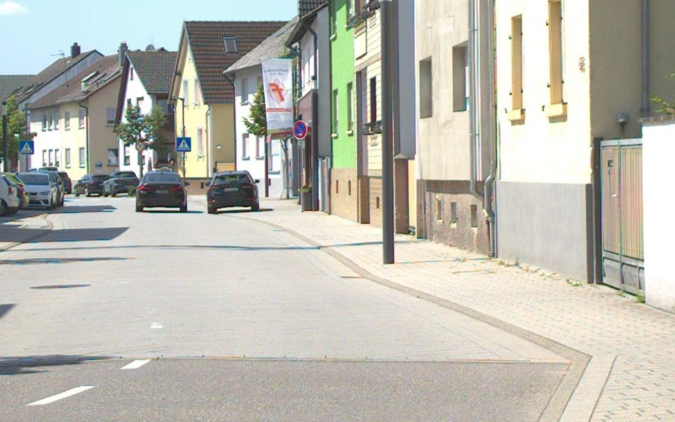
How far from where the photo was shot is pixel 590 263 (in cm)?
2712

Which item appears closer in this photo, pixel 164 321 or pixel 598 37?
pixel 164 321

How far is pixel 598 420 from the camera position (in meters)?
12.8

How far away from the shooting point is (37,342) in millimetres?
18219

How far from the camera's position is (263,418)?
513 inches

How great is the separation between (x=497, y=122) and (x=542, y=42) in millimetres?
2753

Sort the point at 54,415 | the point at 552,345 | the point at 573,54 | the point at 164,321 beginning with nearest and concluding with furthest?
the point at 54,415
the point at 552,345
the point at 164,321
the point at 573,54

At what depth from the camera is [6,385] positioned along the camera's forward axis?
14.8m

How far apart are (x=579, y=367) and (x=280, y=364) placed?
2.14 m

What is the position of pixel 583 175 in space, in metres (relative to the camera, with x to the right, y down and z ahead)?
(3.07, -0.43, 27.74)

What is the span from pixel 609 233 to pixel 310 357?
1037 centimetres

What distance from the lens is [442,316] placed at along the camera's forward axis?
21444 millimetres

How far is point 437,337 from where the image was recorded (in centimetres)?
1836

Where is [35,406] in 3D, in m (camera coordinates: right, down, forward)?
(-1.85, 1.19, 13.55)

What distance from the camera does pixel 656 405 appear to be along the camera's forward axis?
13.3 meters

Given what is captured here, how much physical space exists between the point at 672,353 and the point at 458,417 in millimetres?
3570

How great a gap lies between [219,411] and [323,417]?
2.12 ft

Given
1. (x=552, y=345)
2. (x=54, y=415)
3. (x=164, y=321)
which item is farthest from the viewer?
(x=164, y=321)

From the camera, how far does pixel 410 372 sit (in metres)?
15.5

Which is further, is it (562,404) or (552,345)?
(552,345)

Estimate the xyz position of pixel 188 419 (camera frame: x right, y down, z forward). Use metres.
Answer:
(-0.87, 1.21, 12.93)

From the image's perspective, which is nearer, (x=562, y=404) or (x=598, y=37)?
(x=562, y=404)

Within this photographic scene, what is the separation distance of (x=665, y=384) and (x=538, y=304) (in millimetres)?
7955
